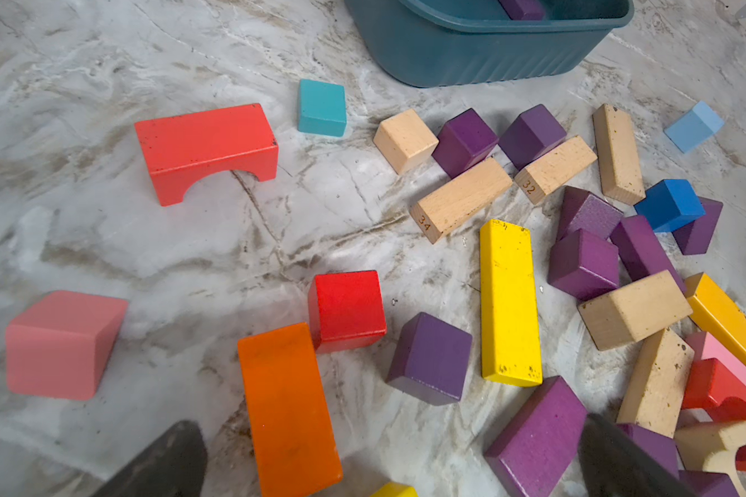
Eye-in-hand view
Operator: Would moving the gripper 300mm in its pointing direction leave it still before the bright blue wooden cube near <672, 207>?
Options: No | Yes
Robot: No
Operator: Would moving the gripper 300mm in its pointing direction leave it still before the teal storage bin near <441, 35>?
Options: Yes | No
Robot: No
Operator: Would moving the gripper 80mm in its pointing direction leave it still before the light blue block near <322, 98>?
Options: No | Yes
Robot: Yes
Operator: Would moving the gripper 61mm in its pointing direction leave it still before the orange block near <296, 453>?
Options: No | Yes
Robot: No
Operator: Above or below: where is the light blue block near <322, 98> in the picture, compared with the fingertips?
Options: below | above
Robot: above
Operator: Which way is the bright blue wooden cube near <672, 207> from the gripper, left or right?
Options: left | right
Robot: right
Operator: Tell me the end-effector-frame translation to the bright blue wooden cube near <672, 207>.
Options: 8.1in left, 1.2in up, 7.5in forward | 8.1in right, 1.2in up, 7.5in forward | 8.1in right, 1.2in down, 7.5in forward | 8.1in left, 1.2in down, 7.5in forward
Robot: 8.1in right, 1.2in down, 7.5in forward
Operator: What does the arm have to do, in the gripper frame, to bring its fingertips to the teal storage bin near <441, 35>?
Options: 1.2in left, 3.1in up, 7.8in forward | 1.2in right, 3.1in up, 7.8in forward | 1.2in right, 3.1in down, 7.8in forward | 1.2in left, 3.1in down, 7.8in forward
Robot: 1.2in right, 3.1in up, 7.8in forward
